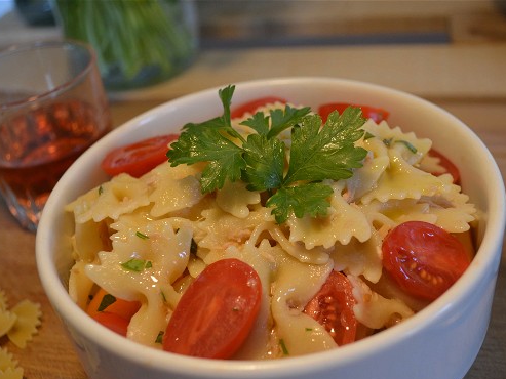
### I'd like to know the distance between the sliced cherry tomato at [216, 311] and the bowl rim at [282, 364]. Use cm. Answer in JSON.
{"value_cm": 3.5}

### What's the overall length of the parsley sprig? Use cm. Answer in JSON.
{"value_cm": 6.6}

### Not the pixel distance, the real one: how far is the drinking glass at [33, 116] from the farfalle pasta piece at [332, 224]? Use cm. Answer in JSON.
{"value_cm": 18.5}

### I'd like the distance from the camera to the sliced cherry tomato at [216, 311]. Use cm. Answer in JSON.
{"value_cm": 27.3}

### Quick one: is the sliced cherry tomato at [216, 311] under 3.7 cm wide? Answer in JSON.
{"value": true}

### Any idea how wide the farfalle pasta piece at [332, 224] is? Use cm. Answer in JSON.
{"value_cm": 2.5}

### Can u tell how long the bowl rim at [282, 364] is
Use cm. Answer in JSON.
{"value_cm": 13.1}

